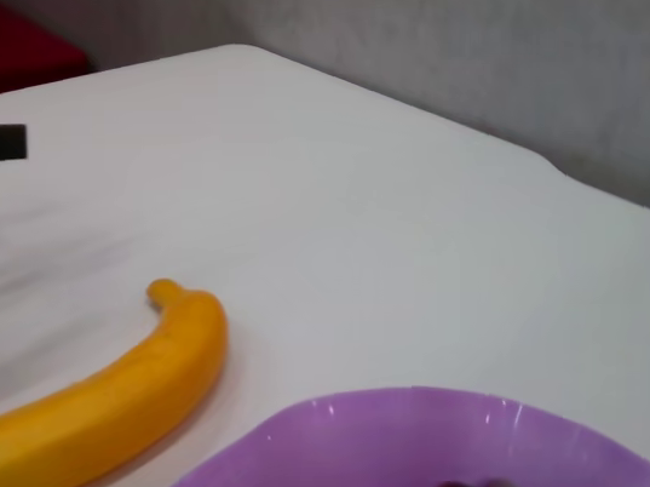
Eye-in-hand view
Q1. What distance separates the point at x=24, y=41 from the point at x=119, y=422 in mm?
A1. 1207 mm

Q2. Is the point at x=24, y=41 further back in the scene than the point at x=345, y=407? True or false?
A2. true

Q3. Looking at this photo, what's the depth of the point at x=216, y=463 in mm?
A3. 262 mm

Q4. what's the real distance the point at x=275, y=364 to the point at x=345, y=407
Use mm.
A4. 111 mm

